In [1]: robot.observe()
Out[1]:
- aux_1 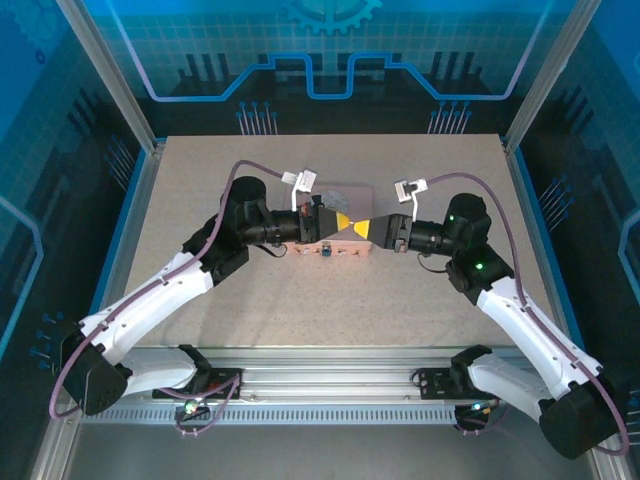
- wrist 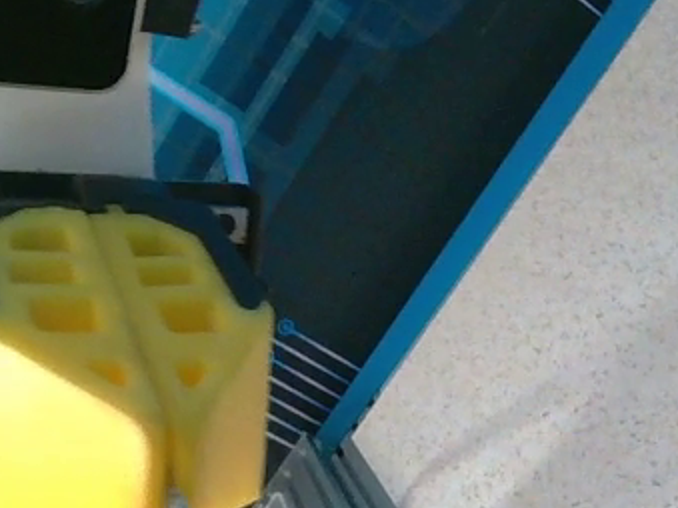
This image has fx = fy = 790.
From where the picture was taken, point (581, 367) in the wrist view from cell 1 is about 563 mm away.
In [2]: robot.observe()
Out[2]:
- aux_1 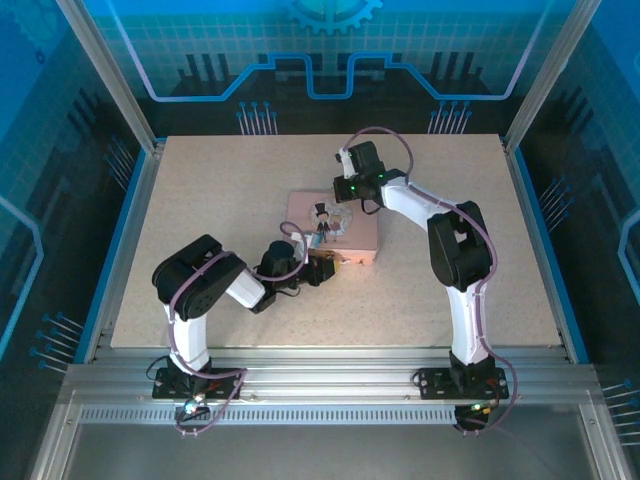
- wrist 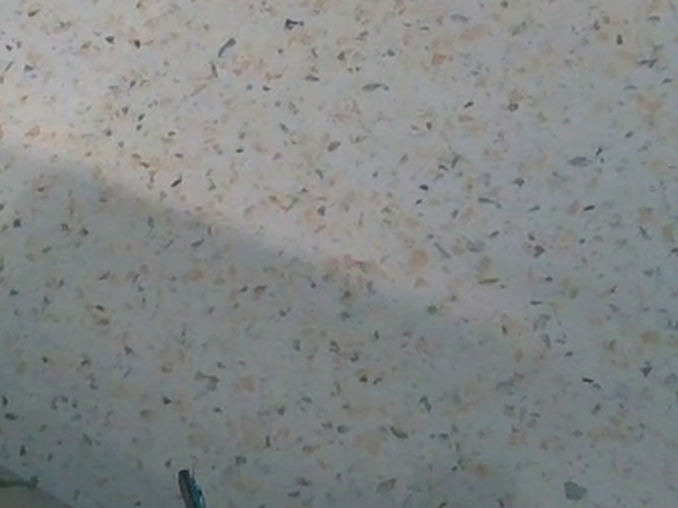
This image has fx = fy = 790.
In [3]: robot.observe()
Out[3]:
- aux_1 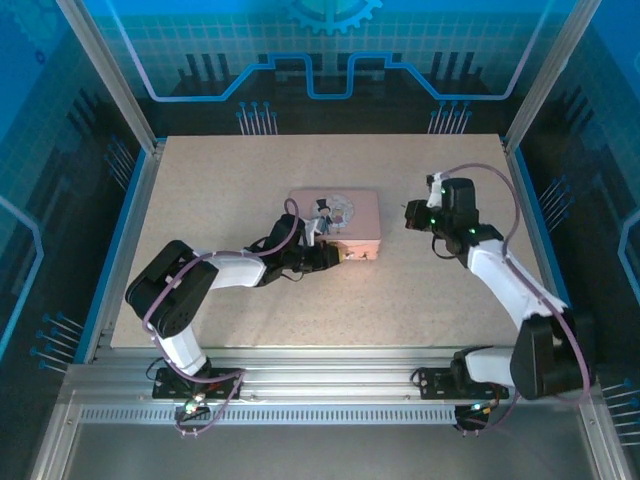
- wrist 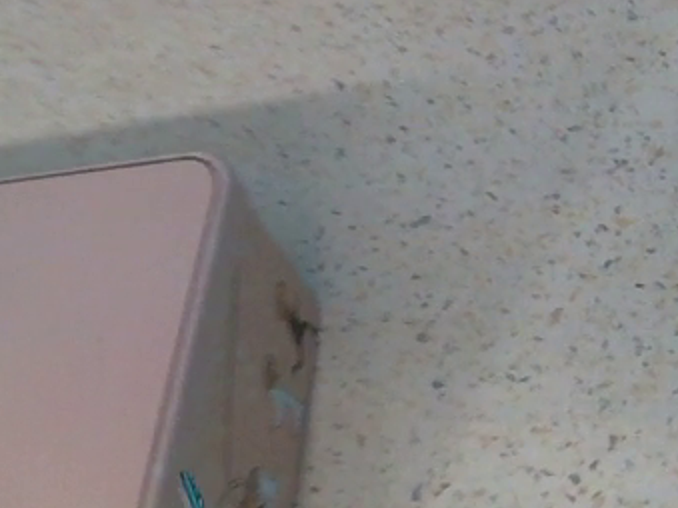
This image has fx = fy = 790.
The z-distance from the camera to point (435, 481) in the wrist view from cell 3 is 253 mm.
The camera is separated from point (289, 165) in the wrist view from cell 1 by 771 mm.
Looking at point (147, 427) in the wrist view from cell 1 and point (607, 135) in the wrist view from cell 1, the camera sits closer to point (147, 427) in the wrist view from cell 1.
